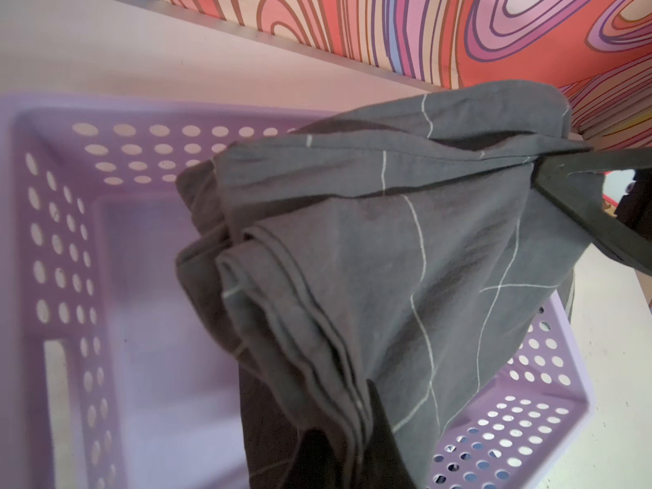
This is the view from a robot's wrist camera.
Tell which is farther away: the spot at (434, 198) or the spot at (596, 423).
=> The spot at (596, 423).
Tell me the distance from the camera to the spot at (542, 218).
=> About 14.8 cm from the camera.
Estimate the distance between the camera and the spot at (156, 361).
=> About 18.1 cm from the camera.
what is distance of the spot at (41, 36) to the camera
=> I'd estimate 20.7 cm.
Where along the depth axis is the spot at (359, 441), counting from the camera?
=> Close to 6.6 cm.
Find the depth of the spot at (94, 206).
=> Maybe 18.4 cm.
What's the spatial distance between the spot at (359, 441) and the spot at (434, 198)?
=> 8.8 cm
